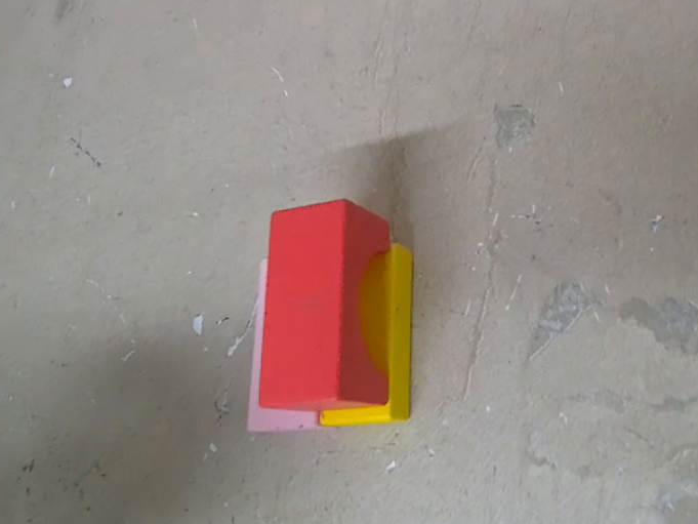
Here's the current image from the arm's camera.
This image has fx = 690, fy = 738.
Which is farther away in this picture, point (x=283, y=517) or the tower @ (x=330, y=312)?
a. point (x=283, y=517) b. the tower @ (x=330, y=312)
a.
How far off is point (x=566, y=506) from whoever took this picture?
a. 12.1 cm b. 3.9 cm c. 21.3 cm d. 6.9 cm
c.
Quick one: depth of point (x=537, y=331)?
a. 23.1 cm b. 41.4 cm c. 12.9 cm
a.
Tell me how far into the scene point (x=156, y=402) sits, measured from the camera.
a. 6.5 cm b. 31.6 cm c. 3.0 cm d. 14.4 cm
b.
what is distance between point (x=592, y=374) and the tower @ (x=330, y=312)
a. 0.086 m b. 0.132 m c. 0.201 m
a.
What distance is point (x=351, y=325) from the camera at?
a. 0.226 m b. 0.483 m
a.
